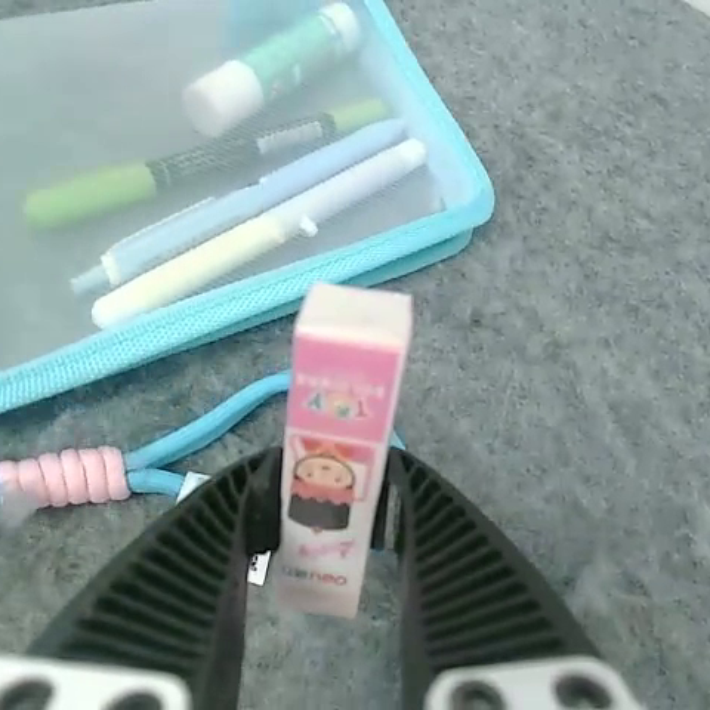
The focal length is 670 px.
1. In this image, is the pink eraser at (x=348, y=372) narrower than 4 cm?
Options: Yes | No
Yes
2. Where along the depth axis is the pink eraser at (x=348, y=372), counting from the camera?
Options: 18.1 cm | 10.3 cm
10.3 cm
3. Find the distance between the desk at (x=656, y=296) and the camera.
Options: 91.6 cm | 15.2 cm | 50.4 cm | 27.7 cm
27.7 cm
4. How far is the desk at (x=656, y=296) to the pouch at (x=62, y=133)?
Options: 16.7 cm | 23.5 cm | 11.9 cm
23.5 cm
